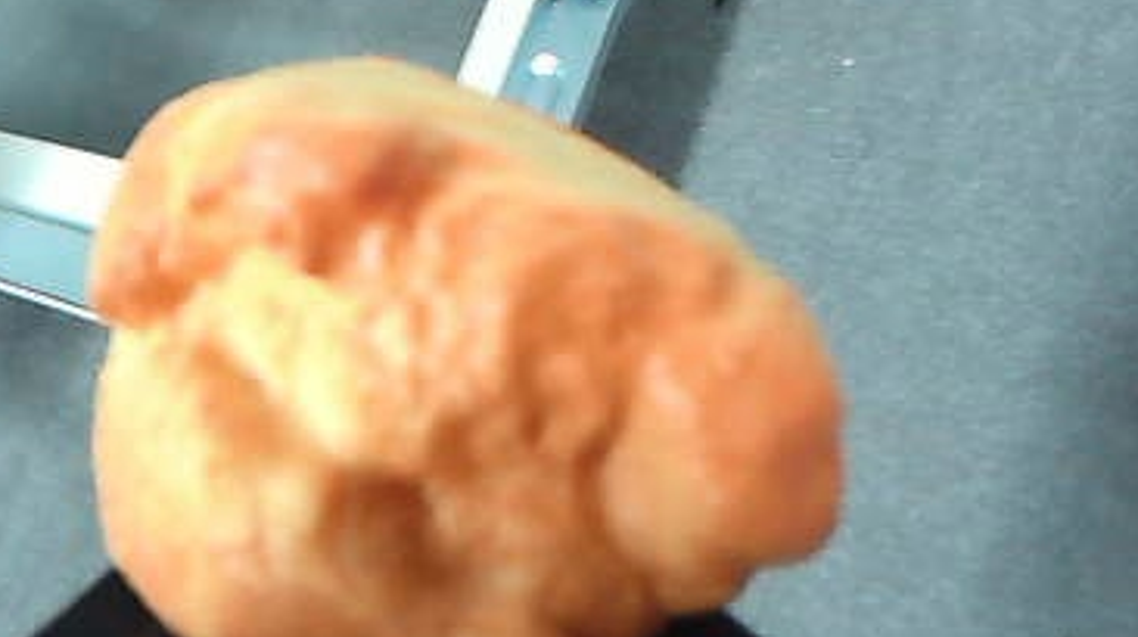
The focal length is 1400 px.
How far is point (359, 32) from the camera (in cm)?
38.8
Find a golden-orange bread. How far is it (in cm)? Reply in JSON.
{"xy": [464, 408], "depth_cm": 8.1}
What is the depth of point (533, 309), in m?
0.082
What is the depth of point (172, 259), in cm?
8.9
